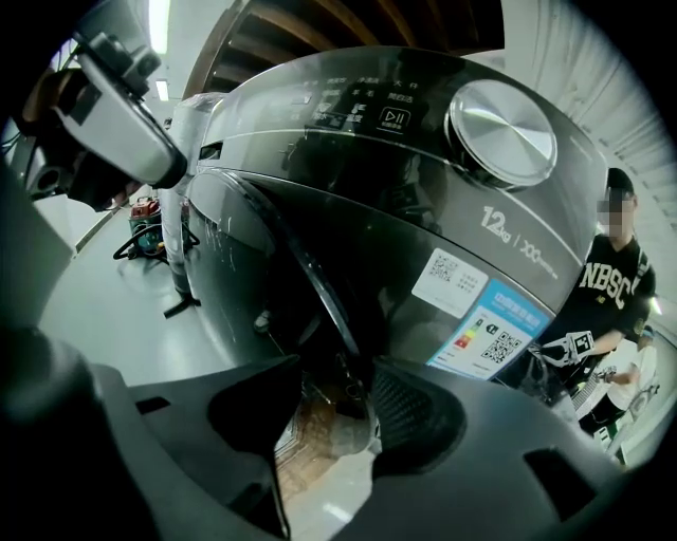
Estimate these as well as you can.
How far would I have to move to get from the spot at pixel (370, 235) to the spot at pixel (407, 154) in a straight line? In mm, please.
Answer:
52
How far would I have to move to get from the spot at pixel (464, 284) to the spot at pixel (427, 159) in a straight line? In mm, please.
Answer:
73
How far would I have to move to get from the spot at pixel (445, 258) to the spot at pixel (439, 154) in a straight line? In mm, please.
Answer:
57
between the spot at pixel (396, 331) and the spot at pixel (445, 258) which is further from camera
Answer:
spot at pixel (396, 331)
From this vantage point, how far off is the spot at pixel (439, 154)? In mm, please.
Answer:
64
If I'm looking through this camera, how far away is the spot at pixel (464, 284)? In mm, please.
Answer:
77
